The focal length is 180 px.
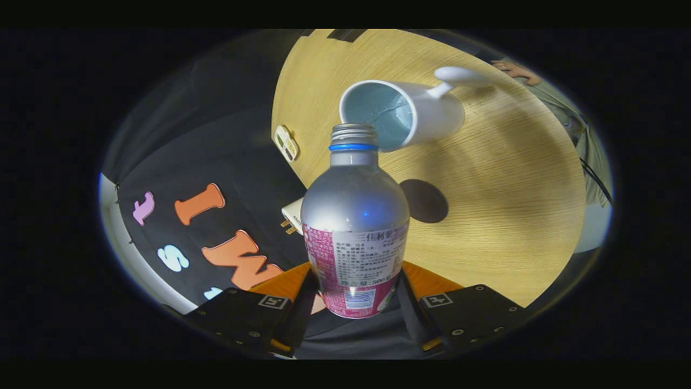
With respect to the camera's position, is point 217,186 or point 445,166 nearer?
point 445,166

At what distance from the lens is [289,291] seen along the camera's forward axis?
0.293ft

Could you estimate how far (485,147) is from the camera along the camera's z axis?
0.128 meters

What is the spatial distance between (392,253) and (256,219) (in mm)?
675

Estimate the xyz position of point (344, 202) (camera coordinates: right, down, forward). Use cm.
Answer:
(-0.3, 0.1, 8.2)

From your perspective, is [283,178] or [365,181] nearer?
[365,181]

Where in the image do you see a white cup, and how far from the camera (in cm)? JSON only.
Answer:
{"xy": [402, 111], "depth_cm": 15.0}

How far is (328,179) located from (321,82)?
0.859 feet

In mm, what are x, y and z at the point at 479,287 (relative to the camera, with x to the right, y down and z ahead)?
(74, 56, 69)

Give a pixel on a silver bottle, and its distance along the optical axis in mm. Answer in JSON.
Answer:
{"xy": [353, 216], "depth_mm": 81}

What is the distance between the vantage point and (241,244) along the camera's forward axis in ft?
1.978

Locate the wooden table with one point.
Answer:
[513,216]

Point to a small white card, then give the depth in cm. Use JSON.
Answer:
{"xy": [286, 143], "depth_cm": 46.3}

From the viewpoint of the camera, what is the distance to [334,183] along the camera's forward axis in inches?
3.42

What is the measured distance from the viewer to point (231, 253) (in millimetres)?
579

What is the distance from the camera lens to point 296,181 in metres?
0.712

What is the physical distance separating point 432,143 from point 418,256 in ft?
0.865

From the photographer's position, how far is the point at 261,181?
0.647 metres

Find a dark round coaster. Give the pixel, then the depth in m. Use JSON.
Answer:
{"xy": [426, 201], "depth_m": 0.236}

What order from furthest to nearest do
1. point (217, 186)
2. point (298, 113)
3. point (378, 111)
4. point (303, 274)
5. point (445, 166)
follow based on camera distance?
1. point (217, 186)
2. point (298, 113)
3. point (445, 166)
4. point (378, 111)
5. point (303, 274)

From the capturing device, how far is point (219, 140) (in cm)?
55.3

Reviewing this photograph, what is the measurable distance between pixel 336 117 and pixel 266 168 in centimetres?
50.0
